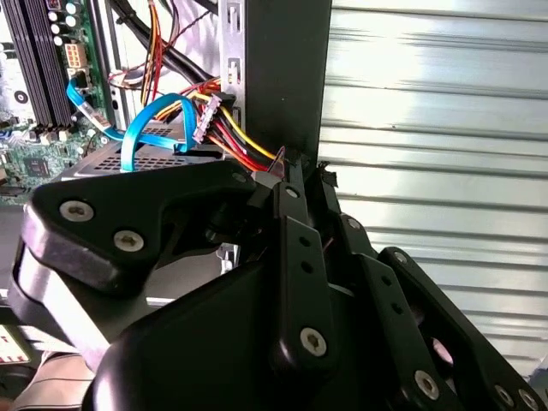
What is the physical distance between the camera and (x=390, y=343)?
74 mm

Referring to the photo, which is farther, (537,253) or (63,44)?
(537,253)

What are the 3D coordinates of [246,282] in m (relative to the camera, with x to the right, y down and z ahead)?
(-0.006, 0.019, 0.081)

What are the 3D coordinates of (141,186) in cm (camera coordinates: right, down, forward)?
(-3.3, -0.4, 8.6)

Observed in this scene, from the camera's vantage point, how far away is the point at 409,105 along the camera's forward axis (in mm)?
325

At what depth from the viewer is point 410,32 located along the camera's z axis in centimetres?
29.5

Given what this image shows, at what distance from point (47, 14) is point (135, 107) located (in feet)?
0.322

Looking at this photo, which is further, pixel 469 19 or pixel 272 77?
pixel 469 19

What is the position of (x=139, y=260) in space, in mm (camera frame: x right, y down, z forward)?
(-27, 11, 68)

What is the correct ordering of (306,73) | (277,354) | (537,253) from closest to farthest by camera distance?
(277,354) < (306,73) < (537,253)

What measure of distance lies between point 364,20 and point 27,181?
37.6 cm

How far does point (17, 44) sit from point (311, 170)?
30.0 cm

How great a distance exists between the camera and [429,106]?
325 mm

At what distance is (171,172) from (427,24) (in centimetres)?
29.3

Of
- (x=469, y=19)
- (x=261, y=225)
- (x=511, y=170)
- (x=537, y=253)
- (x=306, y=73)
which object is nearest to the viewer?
(x=261, y=225)

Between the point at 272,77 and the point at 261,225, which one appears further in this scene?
the point at 272,77

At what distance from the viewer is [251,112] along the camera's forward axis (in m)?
0.163

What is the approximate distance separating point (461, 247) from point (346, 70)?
249 mm

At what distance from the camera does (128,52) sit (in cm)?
30.7

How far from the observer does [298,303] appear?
72 millimetres

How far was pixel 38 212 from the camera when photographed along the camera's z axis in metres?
0.066

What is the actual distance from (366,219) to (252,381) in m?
0.346

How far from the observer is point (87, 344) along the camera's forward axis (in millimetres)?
65
